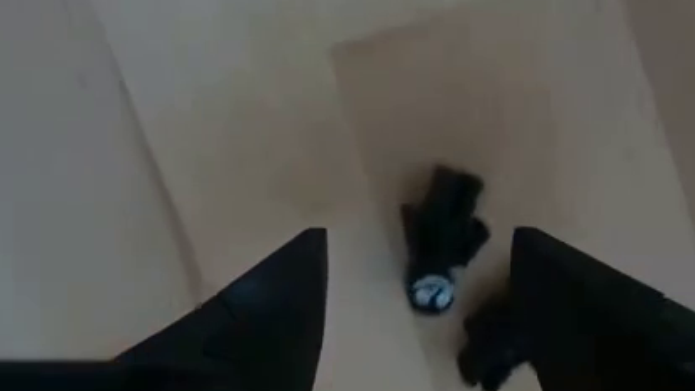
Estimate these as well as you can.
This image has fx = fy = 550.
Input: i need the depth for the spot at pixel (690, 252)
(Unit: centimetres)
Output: 13.4 cm
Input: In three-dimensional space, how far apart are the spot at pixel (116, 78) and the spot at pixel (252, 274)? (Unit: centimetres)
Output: 6.3 cm
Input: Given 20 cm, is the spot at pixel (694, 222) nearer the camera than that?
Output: yes
